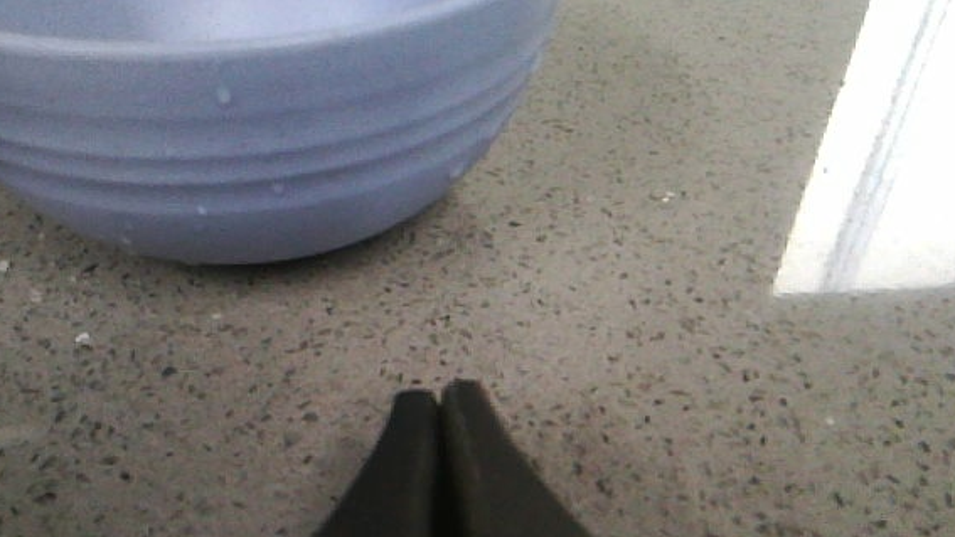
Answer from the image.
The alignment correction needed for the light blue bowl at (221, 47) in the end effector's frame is 3 centimetres left and 5 centimetres up.
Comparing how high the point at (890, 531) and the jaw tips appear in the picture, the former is lower.
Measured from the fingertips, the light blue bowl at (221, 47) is 7 centimetres away.
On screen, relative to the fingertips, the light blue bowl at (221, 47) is higher.
